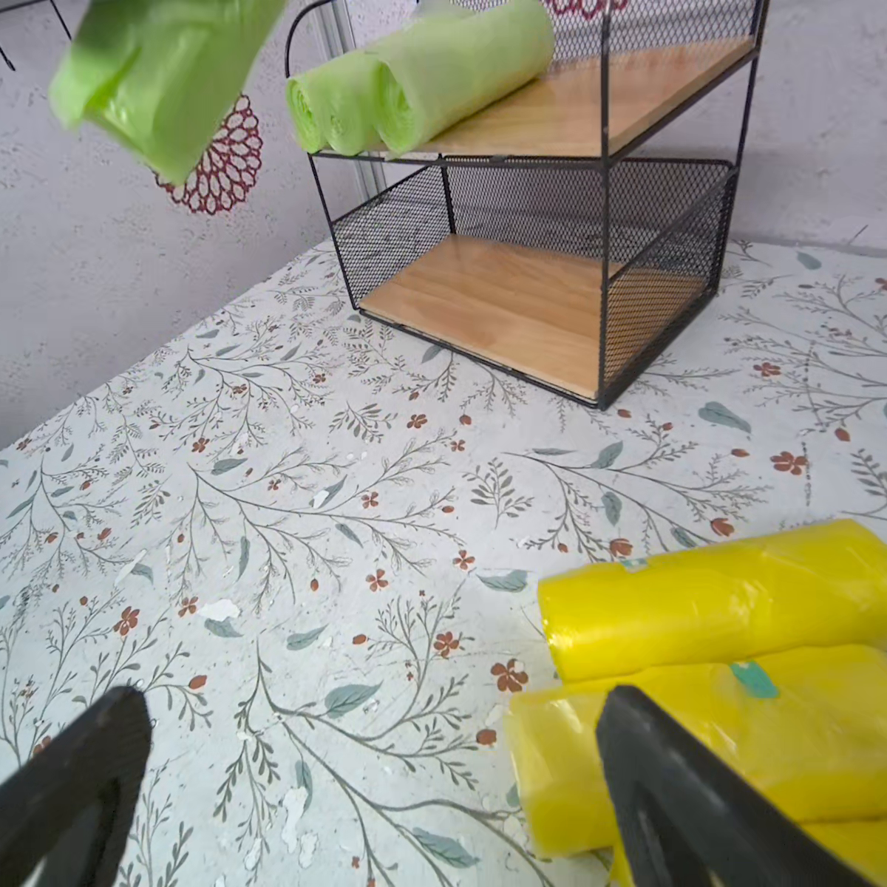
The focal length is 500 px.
Q: Where's the green roll at (454, 66) relative to you, gripper frame, all three ways? [m] Positive means right and down and forward.
A: [0.050, -0.144, 0.324]
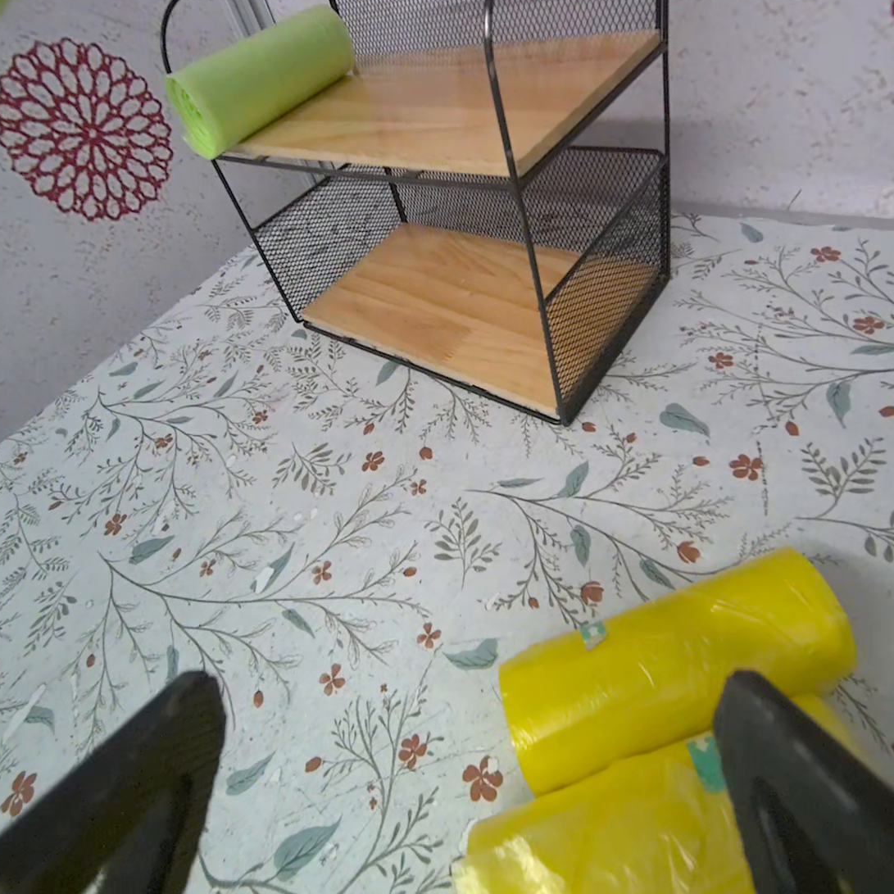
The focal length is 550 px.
Q: Where's the green roll at (242, 86) relative to you, gripper frame, all three ways? [m] Count right and down and forward as positive.
A: [-0.162, -0.095, 0.368]
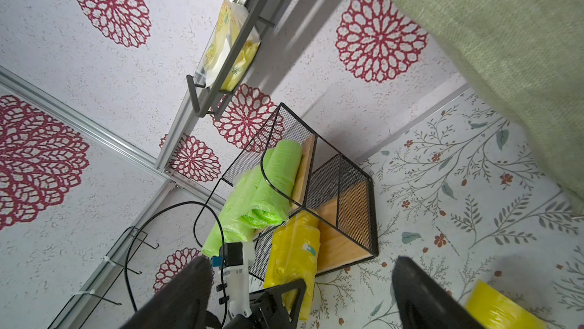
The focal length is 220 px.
Q: Where's the yellow roll at (514, 325) relative to you, gripper frame, all three ways? [m] Use signs: + is right and down and forward.
A: [0.174, 0.118, 0.040]
